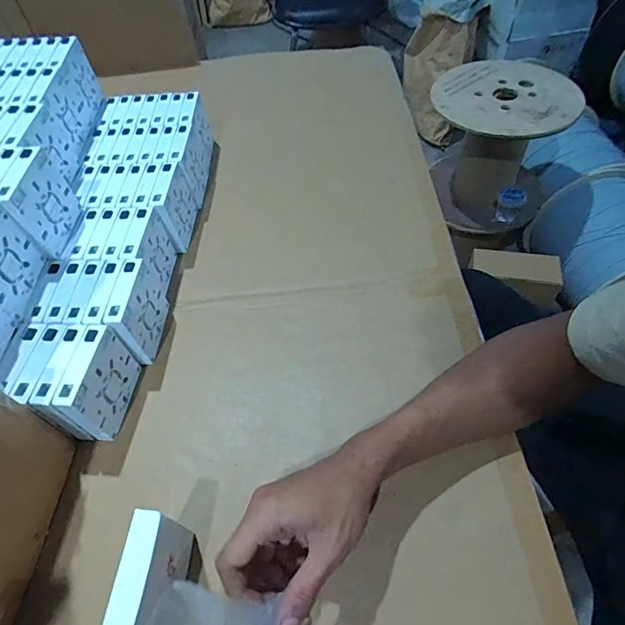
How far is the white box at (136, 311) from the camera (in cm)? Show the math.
Edge pixels: (125, 259), (147, 364)
True size ≈ 11.9 cm
Apparent size = √((147 − 125)² + (364 − 259)²) = 107 px
Focal length ≈ 440 px
Distance from the camera = focal length × true size / apparent size = 440 × 11.9 / 107 = 48.9 cm
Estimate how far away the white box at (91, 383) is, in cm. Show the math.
Edge pixels: (112, 332), (69, 423)
True size ≈ 10.0 cm
Apparent size = √((112 − 69)² + (423 − 332)²) = 101 px
Distance from the camera = focal length × true size / apparent size = 440 × 10.0 / 101 = 43.6 cm
